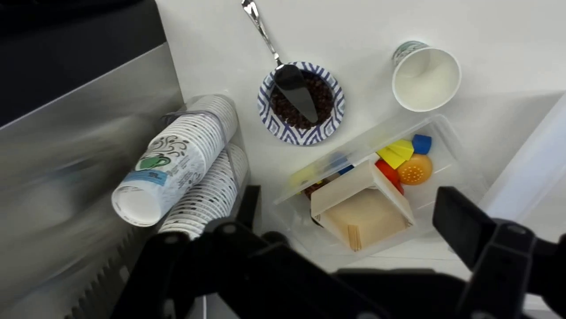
Determine the distance from the surface at x=129, y=249 to the surface at x=320, y=152.
[1] 36.8 cm
[2] 22.7 cm
[1] 36.8 cm
Please determine whether the surface at x=320, y=152 is closer to the camera than the surface at x=249, y=230.
[1] No
[2] Yes
[1] No
Which is the closer of the two, the surface at x=129, y=249 or the surface at x=69, y=155?
[1] the surface at x=69, y=155
[2] the surface at x=129, y=249
[1] the surface at x=69, y=155
I'd like the distance from the camera to the surface at x=12, y=217.
[1] 19.6 cm
[2] 47.6 cm
[3] 30.5 cm
[3] 30.5 cm
Depth-wise, which is further back, the surface at x=306, y=175 or the surface at x=270, y=47?
[1] the surface at x=306, y=175
[2] the surface at x=270, y=47
[1] the surface at x=306, y=175
How far would I have to move to get from the surface at x=69, y=155 to the surface at x=12, y=217 in a straight line?
[1] 4.9 cm
[2] 9.3 cm
[3] 2.6 cm
[2] 9.3 cm
